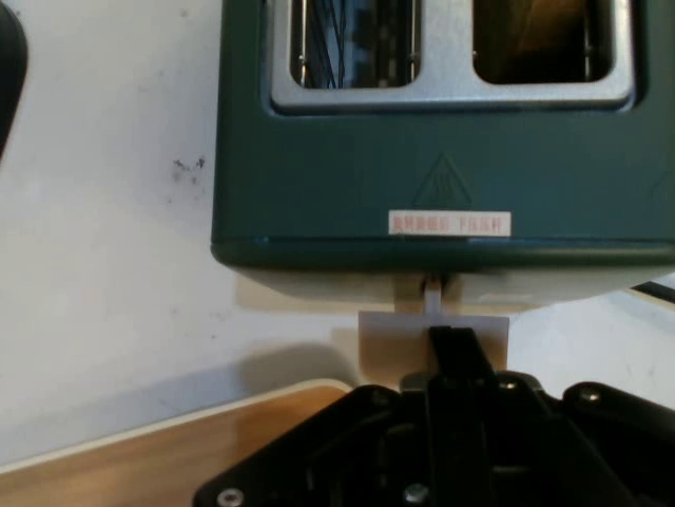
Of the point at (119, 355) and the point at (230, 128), the point at (230, 128) is higher.
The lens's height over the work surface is thirty-two centimetres.
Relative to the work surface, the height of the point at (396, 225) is sixteen centimetres.
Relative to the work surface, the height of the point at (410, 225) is sixteen centimetres.
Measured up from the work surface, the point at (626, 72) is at sixteen centimetres.
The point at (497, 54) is twelve centimetres above the work surface.
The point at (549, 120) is sixteen centimetres above the work surface.
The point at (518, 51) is thirteen centimetres above the work surface.
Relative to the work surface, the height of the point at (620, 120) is sixteen centimetres.
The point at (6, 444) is zero centimetres above the work surface.
